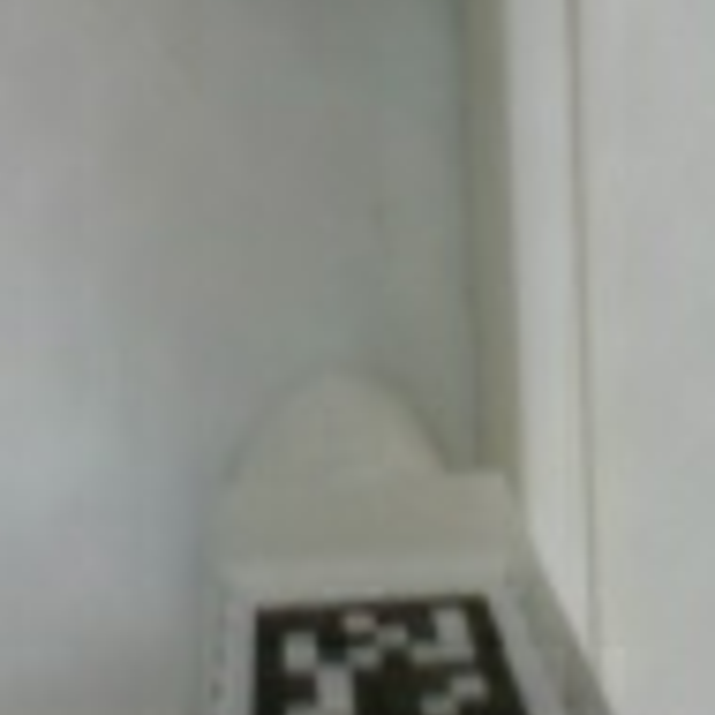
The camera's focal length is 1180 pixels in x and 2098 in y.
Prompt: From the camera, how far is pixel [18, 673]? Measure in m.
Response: Estimated at 0.149 m.

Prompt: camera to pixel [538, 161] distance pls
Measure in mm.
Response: Roughly 122 mm from the viewpoint.

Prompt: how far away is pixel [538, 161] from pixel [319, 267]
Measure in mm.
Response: ~34 mm

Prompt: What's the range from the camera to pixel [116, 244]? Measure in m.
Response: About 0.144 m from the camera.

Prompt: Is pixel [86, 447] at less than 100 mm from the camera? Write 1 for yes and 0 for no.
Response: 0

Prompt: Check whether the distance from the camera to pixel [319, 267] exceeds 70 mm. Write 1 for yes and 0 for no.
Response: 1

